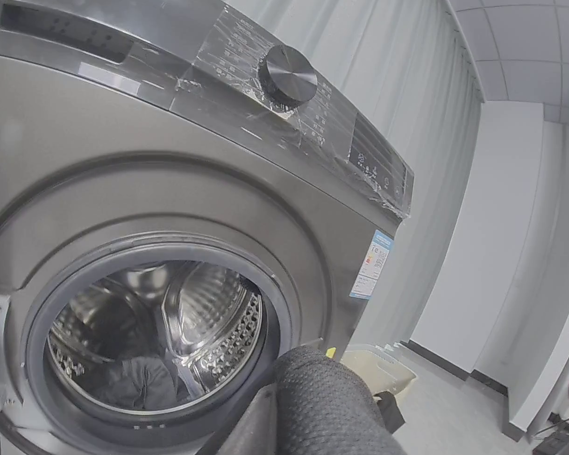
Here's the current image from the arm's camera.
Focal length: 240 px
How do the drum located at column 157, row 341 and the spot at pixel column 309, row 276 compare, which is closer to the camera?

spot at pixel column 309, row 276

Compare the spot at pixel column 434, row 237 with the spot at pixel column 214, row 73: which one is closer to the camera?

spot at pixel column 214, row 73

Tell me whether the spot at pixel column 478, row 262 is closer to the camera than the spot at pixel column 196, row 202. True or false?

False.

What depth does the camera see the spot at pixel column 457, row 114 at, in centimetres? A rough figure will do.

172

